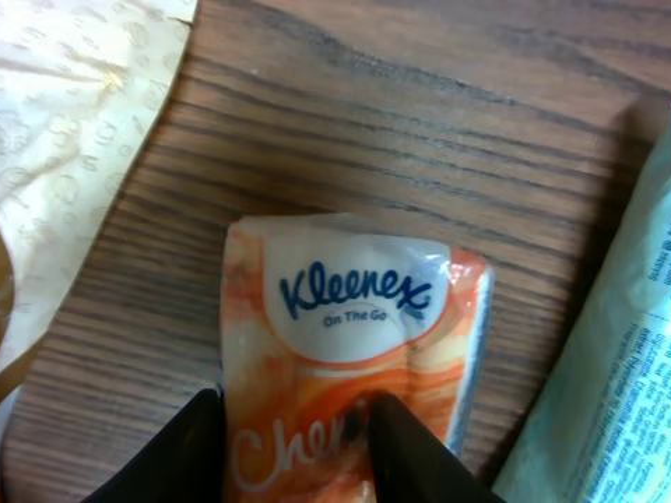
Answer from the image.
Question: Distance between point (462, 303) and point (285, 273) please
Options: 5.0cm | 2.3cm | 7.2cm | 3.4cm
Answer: 3.4cm

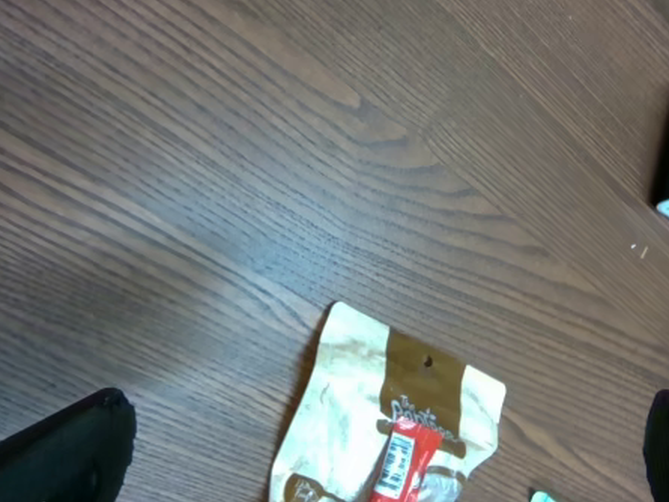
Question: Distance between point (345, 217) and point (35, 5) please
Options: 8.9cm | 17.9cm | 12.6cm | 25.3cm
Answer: 17.9cm

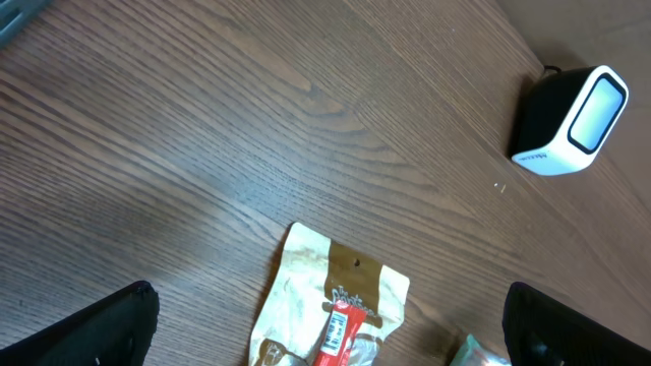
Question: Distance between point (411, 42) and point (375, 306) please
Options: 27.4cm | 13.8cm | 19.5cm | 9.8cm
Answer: 27.4cm

